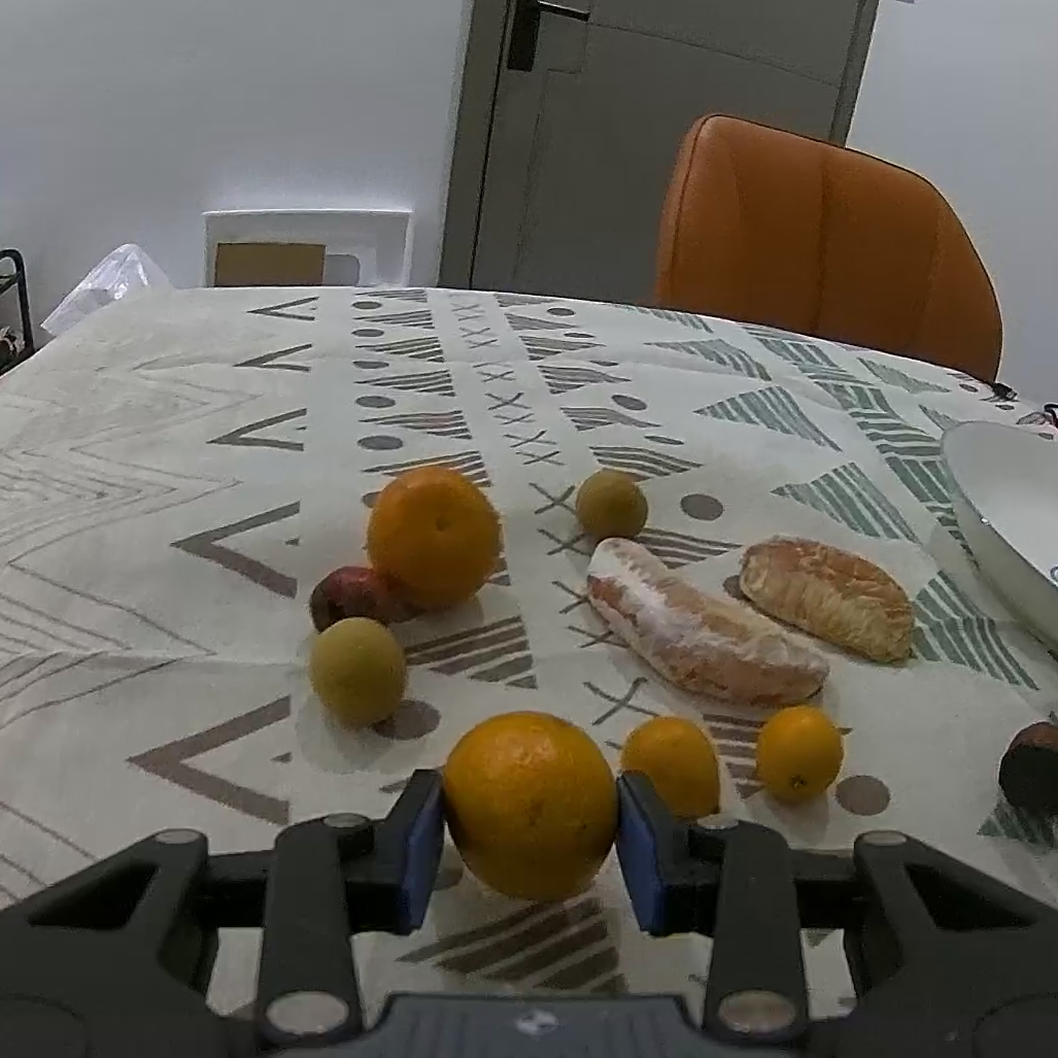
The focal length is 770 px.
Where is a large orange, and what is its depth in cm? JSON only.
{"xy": [532, 795], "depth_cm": 12.8}
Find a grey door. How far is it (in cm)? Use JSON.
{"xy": [664, 94], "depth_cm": 138.0}
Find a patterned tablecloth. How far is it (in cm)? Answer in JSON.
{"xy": [75, 579], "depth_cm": 21.9}
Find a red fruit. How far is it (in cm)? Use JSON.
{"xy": [345, 591], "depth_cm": 21.3}
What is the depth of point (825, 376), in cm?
45.1
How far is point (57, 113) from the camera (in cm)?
117.0
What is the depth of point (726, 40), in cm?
130.2
